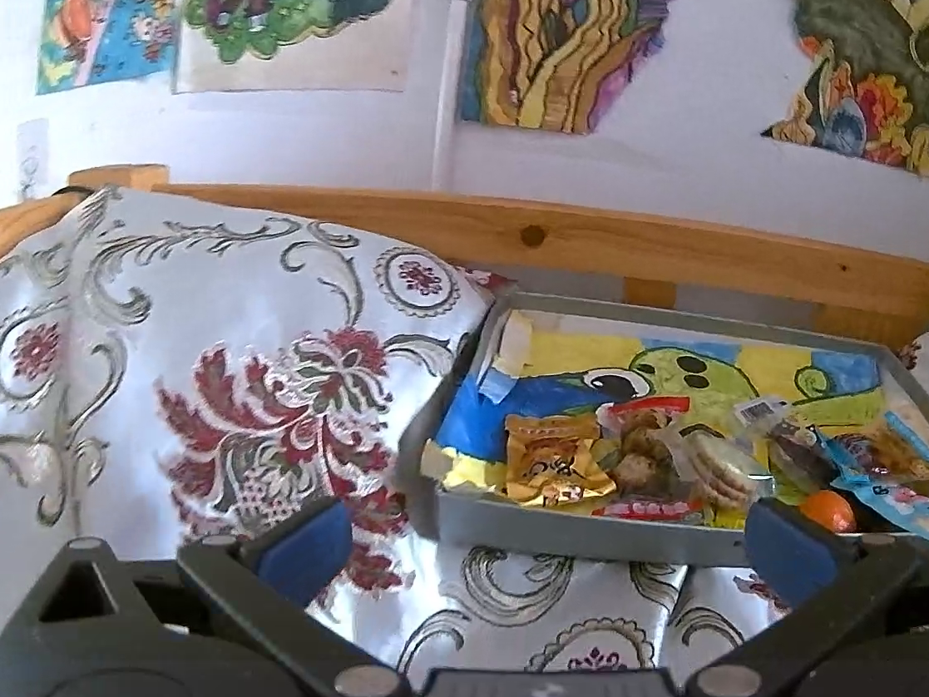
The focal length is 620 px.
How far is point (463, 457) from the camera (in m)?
0.34
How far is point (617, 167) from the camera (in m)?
0.56
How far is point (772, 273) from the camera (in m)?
0.53
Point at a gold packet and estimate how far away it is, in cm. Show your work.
Position in the image: (550, 452)
Edges: (507, 461), (596, 459)
Apparent size = sqrt((596 - 507)**2 + (461 - 459)**2) = 89 px
Real size ~ 5.3 cm
Distance from the camera = focal length * real size / apparent size = 620 * 5.3 / 89 = 36.9 cm
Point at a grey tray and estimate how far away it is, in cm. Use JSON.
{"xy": [467, 516], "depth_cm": 31.1}
